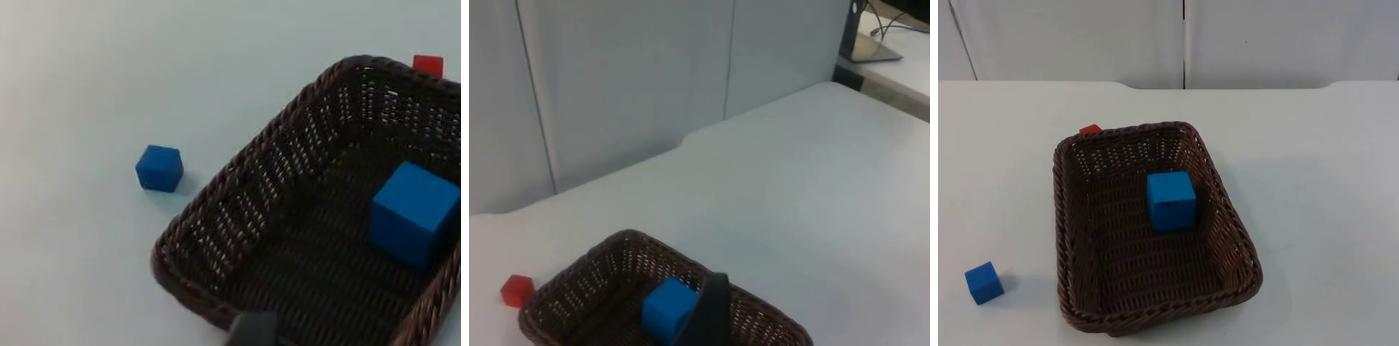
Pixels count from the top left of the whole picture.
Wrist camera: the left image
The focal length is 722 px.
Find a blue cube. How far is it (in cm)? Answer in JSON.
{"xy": [414, 212], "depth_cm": 50.8}
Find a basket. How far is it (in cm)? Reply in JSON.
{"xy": [261, 156], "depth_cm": 55.3}
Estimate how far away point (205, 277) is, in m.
0.522
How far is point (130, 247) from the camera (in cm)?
57.9
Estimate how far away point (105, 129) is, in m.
0.683
